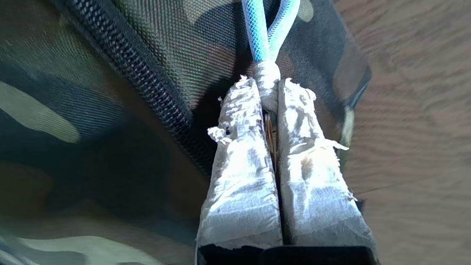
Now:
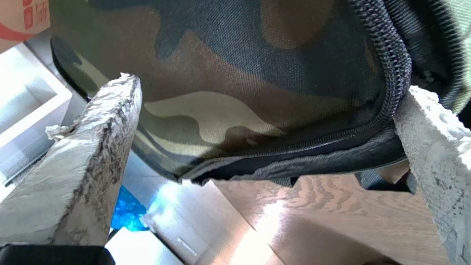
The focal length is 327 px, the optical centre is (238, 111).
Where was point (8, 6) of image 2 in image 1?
out of view
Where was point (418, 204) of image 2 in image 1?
hidden
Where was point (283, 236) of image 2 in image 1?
out of view
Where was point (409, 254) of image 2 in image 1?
out of view
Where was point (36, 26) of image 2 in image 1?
out of view
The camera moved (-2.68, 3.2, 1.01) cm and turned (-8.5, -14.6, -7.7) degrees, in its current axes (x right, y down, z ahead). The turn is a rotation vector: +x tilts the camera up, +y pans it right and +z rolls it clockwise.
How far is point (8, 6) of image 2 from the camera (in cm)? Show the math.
Match in image 1: out of view, so can't triangulate
Depth ≈ 50.7 cm
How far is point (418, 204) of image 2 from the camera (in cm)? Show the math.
Match in image 1: hidden, so can't triangulate
Depth ≈ 39.4 cm
